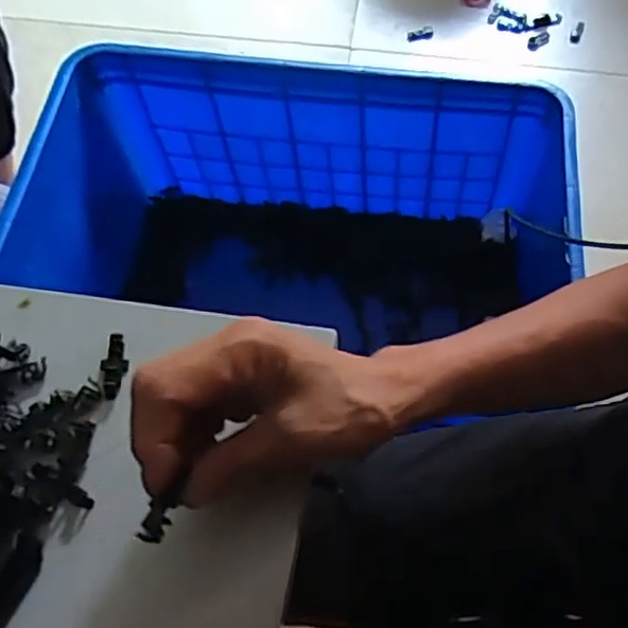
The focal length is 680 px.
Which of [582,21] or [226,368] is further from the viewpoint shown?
[582,21]

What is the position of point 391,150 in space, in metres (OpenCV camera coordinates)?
(0.109, -0.223, 0.904)

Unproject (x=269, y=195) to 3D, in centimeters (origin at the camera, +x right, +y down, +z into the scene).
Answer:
(-6.1, -18.3, 105.3)

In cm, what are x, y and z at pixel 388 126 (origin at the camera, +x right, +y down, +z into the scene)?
(10.0, -24.3, 86.2)

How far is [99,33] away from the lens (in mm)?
1416

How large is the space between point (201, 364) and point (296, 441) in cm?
5.2

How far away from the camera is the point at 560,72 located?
120.2 cm

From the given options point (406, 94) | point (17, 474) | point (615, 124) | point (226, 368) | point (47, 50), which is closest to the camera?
point (226, 368)

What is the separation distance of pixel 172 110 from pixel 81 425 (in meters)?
0.634

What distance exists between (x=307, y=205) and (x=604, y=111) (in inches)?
23.31

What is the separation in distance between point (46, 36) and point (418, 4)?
0.740 meters

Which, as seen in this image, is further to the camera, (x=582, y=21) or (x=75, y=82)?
(x=582, y=21)

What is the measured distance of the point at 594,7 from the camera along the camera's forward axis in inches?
48.67

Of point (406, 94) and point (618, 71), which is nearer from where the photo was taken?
point (406, 94)

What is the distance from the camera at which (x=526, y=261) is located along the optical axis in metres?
0.968

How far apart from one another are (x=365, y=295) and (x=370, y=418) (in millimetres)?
685

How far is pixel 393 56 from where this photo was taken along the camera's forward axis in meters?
1.250

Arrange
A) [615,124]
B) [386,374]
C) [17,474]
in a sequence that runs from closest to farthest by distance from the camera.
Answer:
[386,374] < [17,474] < [615,124]

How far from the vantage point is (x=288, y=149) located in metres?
0.944

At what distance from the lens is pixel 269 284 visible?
0.997 meters

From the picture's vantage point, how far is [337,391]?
1.003 feet

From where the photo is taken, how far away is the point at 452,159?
0.905 meters

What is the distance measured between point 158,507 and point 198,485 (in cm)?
1.8
